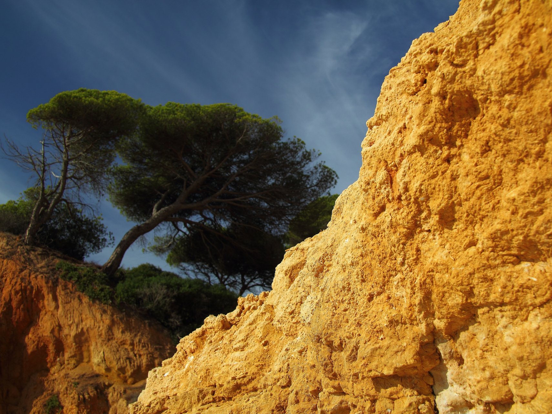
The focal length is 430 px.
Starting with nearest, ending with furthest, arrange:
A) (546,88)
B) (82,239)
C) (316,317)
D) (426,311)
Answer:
(546,88) < (426,311) < (316,317) < (82,239)

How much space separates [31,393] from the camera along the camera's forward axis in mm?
10790

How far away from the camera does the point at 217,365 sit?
4321mm

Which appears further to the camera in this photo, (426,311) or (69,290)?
(69,290)

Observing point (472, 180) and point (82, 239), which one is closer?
point (472, 180)

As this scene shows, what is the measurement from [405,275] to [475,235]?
1.90ft

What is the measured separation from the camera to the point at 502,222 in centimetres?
219

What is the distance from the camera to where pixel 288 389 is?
354cm

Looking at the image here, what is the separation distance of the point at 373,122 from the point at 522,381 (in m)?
2.08

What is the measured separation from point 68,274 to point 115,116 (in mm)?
5756

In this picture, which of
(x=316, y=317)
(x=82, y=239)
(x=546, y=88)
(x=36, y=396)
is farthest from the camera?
(x=82, y=239)

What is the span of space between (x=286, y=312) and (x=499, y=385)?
6.87 ft

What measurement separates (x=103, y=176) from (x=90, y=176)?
536 millimetres

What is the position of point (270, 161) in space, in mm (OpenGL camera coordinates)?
(-188, 1700, -16155)

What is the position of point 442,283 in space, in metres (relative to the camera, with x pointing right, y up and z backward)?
(0.99, -0.46, -2.53)

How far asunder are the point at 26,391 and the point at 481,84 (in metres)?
12.4

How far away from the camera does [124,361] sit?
1158 cm

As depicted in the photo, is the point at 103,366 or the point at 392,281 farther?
the point at 103,366

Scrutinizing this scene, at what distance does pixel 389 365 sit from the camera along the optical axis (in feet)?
9.05

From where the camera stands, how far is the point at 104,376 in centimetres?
1130

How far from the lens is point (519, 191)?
6.91 ft

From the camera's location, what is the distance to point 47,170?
47.6 feet

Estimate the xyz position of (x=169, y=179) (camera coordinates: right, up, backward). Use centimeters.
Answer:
(-424, 108, -1730)
